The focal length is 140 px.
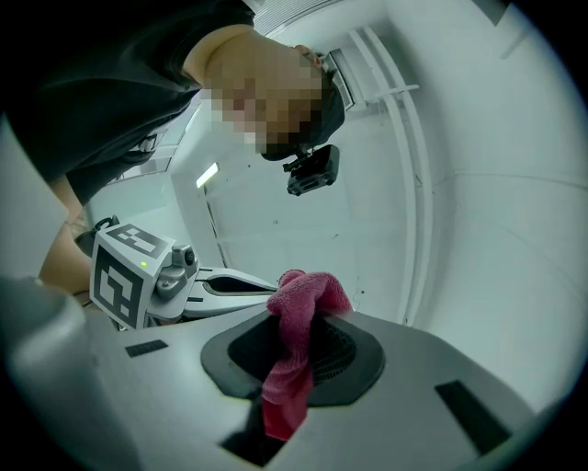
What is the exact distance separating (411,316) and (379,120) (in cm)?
264.8

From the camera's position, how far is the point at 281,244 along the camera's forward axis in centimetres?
291.7

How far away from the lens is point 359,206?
1.88 metres

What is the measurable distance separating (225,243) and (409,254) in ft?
14.76

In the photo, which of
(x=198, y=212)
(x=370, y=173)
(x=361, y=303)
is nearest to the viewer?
(x=370, y=173)

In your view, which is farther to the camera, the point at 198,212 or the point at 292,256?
the point at 198,212

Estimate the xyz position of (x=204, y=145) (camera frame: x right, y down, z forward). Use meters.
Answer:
(-2.015, -2.018, 2.482)

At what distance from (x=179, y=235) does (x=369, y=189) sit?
15.257ft

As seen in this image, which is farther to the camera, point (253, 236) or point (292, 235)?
point (253, 236)

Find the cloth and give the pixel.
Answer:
[298, 336]

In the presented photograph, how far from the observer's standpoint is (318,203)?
7.265 ft

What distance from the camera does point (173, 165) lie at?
2627 mm

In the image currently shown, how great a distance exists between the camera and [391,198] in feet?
5.28

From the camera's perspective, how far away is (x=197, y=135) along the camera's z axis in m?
2.03

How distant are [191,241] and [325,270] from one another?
12.689 ft

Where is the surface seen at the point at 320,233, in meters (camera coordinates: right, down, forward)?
(0.445, -0.043, 2.360)

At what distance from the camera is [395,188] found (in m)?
1.54

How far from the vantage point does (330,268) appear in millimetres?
2483
